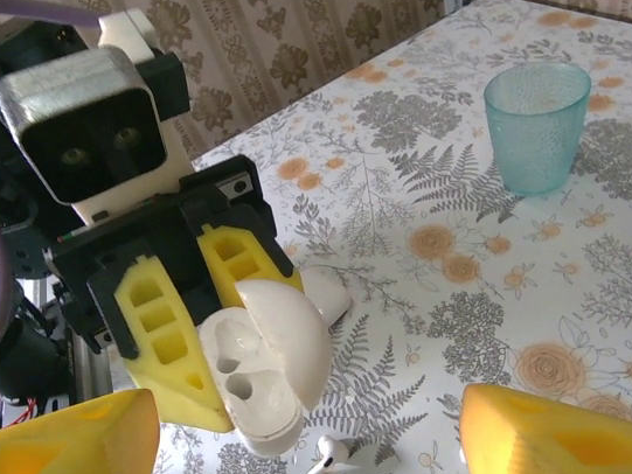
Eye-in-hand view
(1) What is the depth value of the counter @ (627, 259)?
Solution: Roughly 34.9 cm
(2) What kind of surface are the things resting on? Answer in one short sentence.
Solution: They are on a table with a white covering printed with flowers and leaves.
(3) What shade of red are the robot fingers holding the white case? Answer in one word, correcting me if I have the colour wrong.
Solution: Yellow
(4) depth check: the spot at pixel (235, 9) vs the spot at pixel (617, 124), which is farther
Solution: The spot at pixel (235, 9)
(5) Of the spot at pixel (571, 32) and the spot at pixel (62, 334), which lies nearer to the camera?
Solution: The spot at pixel (62, 334)
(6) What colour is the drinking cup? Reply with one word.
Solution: Teal
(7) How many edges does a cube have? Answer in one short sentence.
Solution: A cube has twelve edges.
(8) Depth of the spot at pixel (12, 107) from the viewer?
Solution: Roughly 12.8 cm
